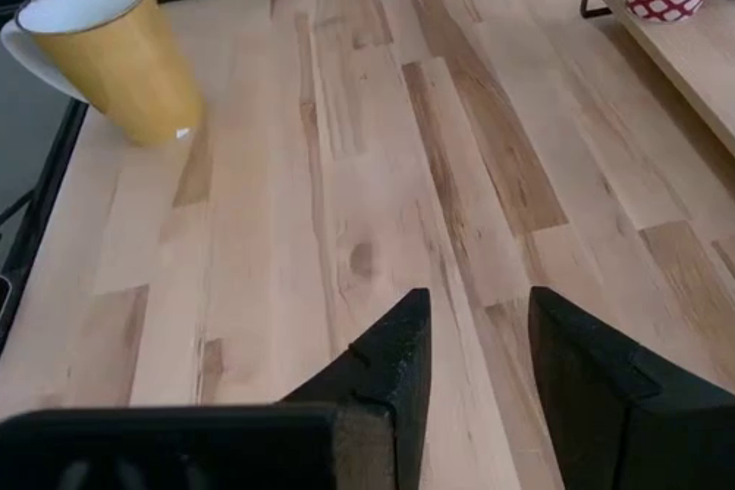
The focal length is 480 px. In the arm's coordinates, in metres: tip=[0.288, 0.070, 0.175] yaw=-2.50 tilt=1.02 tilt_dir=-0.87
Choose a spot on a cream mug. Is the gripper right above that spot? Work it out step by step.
Cream mug: at (88, 34)
Going straight down, the gripper lands at: (493, 473)
Error right in the picture ≈ -0.270 m
Error up in the picture ≈ 0.265 m
Picture right, in the arm's axes = (cos(yaw), sin(yaw)) = (cos(-2.50), sin(-2.50)) = (-0.801, -0.598)
Picture up, in the arm's axes = (-sin(yaw), cos(yaw)) = (0.598, -0.801)
Move = error right · picture right + error up · picture up = -0.270 · (-0.801, -0.598) + 0.265 · (0.598, -0.801) = (0.375, -0.051) m
Target = tip + move = (0.288, 0.070) + (0.375, -0.051) = (0.663, 0.019) m
Length of the move = √(0.375² + (-0.051)²) = 0.378 m
Lined up (within 0.02 m)? 0.378 ≥ 0.02, so no
